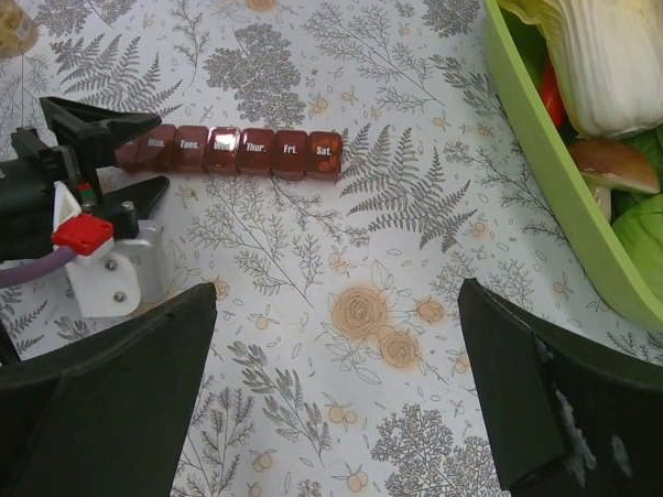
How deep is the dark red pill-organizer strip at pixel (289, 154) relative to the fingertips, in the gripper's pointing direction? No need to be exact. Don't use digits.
Twenty centimetres.

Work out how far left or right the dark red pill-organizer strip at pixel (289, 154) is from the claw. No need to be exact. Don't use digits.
Four centimetres to the left.

